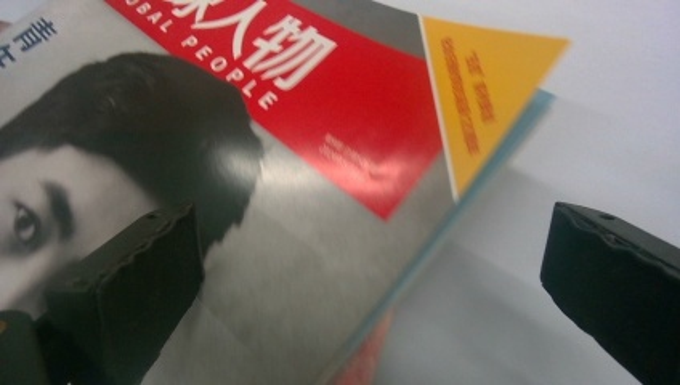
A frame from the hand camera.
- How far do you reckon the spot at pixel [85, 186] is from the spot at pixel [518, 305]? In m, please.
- roughly 0.15 meters
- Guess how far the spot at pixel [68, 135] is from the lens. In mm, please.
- I'd say 128 millimeters.
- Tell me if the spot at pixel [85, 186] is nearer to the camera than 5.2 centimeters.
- no
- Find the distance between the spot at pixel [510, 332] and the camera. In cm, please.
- Close to 11 centimeters.
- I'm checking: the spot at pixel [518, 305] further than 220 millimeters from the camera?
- no
